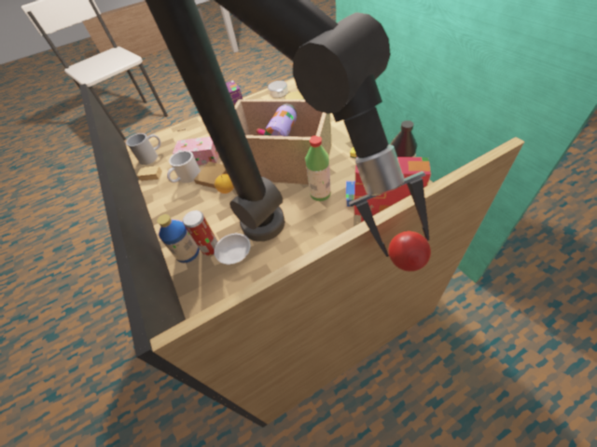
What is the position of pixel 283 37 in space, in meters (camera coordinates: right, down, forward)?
(-0.020, -0.247, 0.413)

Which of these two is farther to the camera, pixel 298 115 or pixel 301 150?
pixel 298 115

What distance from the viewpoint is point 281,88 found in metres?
1.300

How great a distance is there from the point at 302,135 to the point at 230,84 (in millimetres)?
290

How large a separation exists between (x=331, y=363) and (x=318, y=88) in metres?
0.871

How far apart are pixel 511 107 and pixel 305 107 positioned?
1.916 ft

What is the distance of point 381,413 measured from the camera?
109.8 centimetres

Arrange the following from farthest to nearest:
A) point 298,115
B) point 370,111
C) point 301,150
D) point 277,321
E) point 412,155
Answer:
1. point 298,115
2. point 301,150
3. point 412,155
4. point 277,321
5. point 370,111

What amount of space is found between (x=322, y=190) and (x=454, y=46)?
0.593m

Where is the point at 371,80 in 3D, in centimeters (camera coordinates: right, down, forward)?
(10.0, -19.5, 42.4)

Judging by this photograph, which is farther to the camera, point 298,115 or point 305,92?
point 298,115

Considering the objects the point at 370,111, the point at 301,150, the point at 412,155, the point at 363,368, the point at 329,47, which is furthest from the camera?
the point at 363,368

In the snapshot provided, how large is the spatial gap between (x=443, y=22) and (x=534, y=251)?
108.7 cm

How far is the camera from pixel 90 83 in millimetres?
2067

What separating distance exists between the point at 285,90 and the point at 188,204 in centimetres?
67.1

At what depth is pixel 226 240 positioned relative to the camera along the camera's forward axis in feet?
2.784

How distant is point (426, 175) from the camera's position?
65.2 centimetres

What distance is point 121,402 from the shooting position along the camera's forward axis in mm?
1222

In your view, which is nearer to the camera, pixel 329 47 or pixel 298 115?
pixel 329 47

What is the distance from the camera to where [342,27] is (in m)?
0.403

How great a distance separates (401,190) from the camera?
69.7 centimetres

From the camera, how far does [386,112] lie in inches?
52.94

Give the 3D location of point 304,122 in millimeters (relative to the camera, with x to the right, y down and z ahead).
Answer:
(20, -333, 1022)
